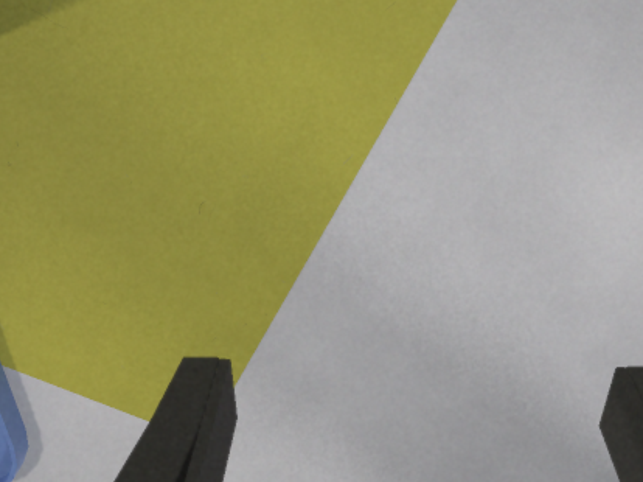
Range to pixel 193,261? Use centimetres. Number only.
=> 29.9
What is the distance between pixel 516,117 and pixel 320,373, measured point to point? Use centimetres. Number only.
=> 15.2
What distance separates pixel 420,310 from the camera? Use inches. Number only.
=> 11.9
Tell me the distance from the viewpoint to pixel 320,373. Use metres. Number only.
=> 0.325
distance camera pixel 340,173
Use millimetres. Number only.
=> 272
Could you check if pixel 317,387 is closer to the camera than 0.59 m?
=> yes
